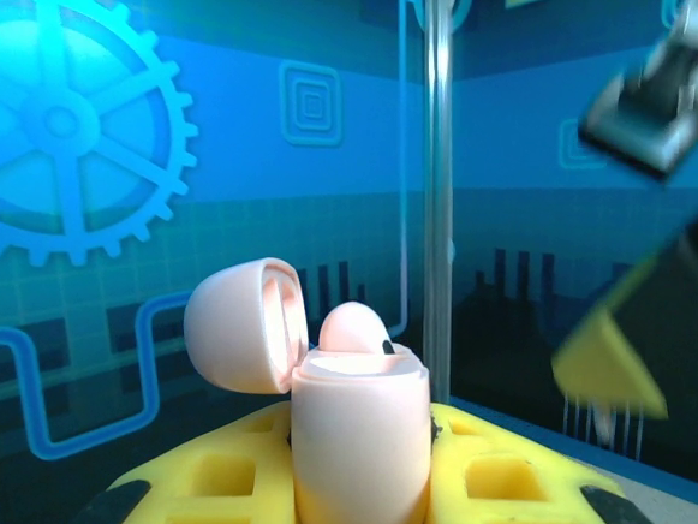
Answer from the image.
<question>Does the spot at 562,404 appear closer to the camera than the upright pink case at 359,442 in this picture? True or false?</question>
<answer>False.</answer>
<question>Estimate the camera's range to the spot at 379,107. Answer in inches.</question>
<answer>30.8 in, roughly.</answer>
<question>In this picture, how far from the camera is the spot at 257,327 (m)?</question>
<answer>0.071 m, roughly.</answer>
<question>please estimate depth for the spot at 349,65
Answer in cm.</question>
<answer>I'd estimate 72.7 cm.</answer>
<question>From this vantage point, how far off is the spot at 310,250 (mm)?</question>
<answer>712 mm, roughly.</answer>
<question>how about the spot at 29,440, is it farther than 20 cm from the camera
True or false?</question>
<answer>True.</answer>
